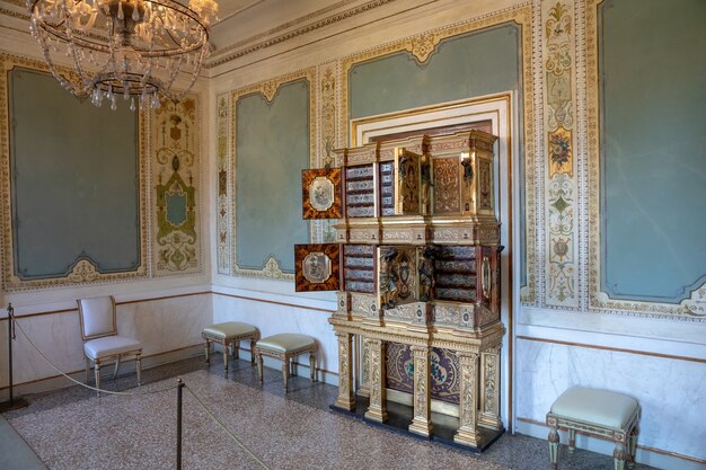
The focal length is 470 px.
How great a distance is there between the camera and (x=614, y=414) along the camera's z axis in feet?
9.86

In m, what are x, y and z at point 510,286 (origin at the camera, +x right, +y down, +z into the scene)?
(1.30, 0.43, 3.91)

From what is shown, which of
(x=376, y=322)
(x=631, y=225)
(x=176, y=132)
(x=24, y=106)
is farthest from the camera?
(x=176, y=132)

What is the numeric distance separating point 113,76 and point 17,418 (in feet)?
10.6

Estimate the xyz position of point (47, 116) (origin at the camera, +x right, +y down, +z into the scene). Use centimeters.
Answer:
(-334, -130, 516)

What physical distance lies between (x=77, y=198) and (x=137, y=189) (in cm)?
70

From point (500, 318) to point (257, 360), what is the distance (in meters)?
2.73

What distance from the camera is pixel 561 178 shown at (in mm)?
3668

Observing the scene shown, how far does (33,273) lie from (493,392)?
4.83 m

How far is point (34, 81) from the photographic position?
507 centimetres

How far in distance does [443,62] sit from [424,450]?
10.8 ft

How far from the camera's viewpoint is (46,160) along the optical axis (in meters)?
5.12

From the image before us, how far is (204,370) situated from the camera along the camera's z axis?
5.65m

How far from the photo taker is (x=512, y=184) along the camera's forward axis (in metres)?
3.88

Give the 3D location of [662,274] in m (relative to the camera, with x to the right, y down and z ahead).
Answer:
(2.16, 0.28, 3.29)

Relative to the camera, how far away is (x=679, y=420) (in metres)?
3.22

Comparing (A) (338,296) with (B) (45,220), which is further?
(B) (45,220)

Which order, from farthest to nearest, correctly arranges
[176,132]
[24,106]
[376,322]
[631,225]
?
[176,132] > [24,106] > [376,322] > [631,225]

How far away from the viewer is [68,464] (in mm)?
3385

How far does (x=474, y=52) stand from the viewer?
4078mm

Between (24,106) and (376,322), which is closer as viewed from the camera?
(376,322)

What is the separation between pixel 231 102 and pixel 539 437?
5240 mm

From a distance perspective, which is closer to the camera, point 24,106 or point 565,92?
point 565,92
